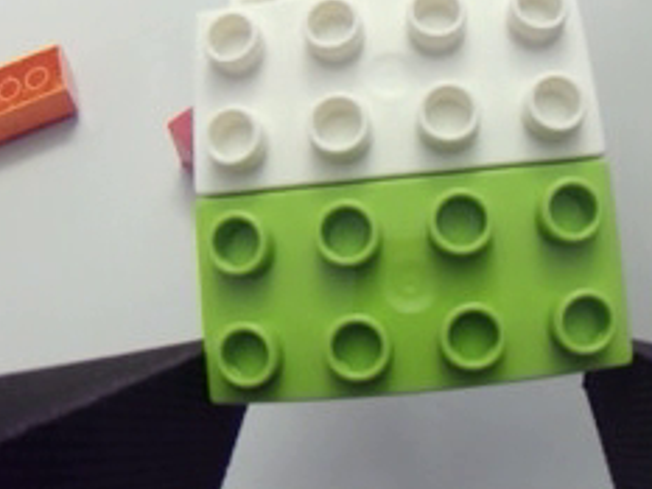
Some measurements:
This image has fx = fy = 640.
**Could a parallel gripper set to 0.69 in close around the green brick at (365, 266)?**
No.

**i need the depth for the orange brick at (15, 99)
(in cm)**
Approximately 26.4 cm.

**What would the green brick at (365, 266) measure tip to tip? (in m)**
I'd say 0.067 m.

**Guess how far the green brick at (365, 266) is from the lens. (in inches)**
3.8 in or so.

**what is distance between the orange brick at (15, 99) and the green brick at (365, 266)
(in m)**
Roughly 0.255 m.

